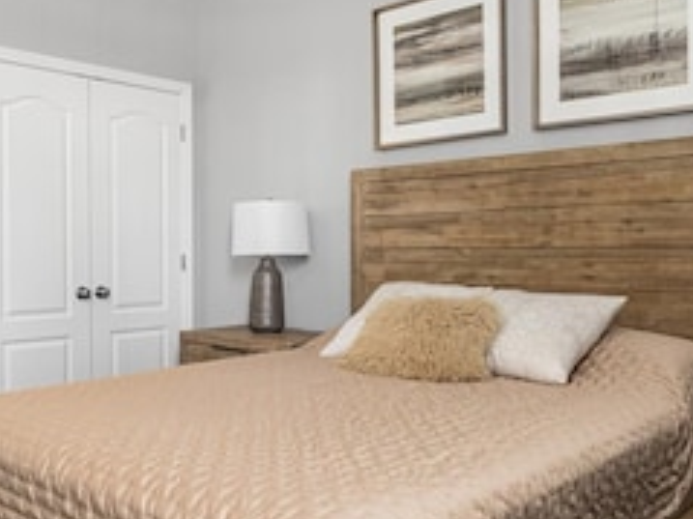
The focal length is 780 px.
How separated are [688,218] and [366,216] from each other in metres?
1.37

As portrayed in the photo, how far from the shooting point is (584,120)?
2966 mm

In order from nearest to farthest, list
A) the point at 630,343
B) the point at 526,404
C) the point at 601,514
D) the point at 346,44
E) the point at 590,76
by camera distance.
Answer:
the point at 601,514
the point at 526,404
the point at 630,343
the point at 590,76
the point at 346,44

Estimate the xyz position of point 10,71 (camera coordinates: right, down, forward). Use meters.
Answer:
(-1.62, -0.90, 3.56)

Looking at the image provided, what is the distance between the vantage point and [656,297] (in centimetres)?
278

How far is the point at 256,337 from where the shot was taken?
12.1 feet

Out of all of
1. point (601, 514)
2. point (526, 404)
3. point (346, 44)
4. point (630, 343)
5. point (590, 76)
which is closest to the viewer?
point (601, 514)

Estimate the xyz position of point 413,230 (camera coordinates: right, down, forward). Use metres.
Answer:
(0.27, -0.13, 3.41)

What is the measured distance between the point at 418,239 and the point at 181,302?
163 cm

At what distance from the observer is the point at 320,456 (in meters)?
1.51

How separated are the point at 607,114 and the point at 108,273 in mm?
2527

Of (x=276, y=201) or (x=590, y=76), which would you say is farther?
(x=276, y=201)

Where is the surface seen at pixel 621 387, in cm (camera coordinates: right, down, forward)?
(77, 36, 229)

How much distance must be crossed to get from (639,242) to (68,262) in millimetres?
2620

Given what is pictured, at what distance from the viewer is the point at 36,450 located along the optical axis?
1.56 m

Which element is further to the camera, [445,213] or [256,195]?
[256,195]

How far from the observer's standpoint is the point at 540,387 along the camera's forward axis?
2.33 meters

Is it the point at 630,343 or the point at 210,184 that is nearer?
the point at 630,343

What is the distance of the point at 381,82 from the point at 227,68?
3.64ft

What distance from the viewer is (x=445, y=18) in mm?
3350

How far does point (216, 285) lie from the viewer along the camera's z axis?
4.38 m

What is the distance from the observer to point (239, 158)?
13.9ft

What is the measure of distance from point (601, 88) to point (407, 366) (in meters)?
1.29
